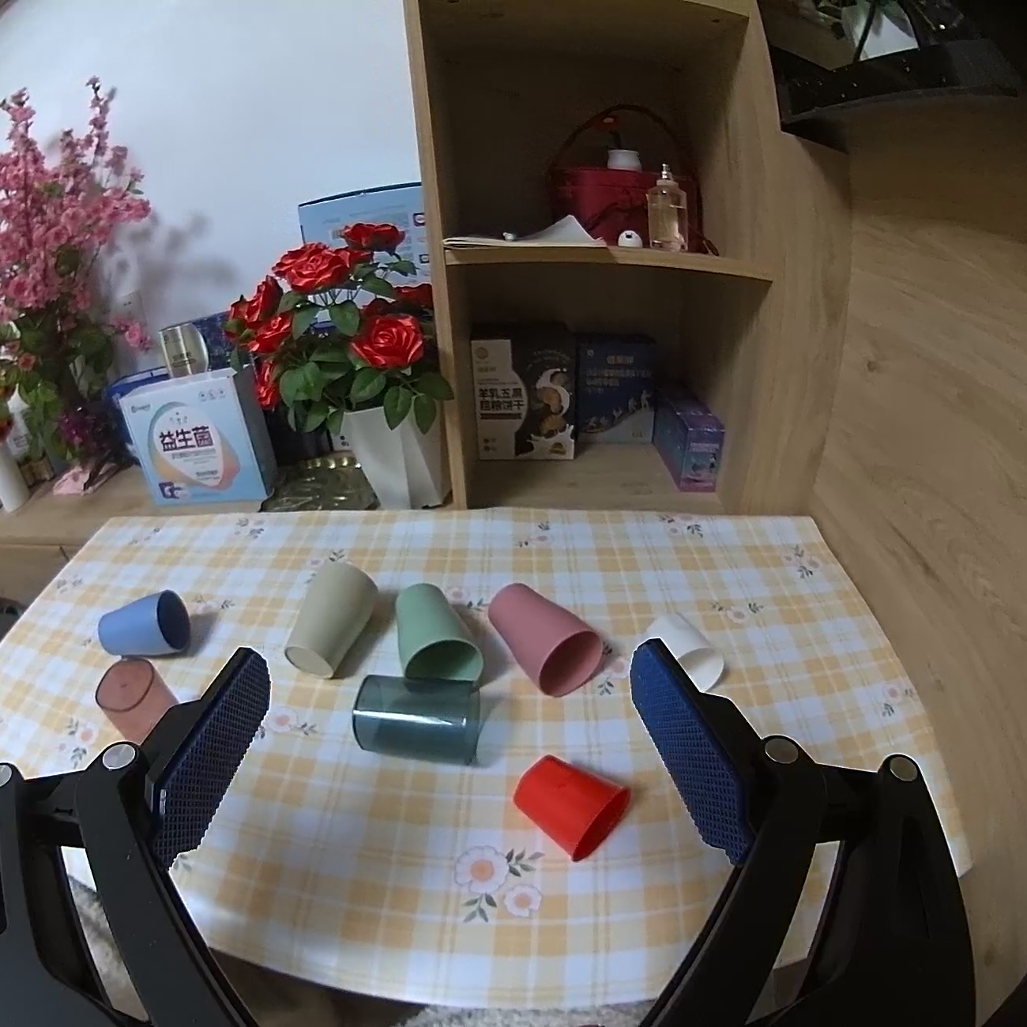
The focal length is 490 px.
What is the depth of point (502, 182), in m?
0.69
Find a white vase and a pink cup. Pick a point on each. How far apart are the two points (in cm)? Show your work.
White vase: pixel (407, 468), depth ~ 68.9 cm
Pink cup: pixel (552, 643), depth ~ 38.6 cm
Difference in the image plane ~ 22.6 cm
Depth difference = 68.9 - 38.6 = 30.3 cm
Distance = sqrt(difference in the image plane**2 + depth difference**2) = sqrt(22.6**2 + 30.3**2) = 37.8 cm
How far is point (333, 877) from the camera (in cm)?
28.6
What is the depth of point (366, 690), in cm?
36.6
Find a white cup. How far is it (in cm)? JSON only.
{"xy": [692, 650], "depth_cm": 36.7}
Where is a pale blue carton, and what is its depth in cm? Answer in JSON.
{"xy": [197, 429], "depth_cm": 76.8}
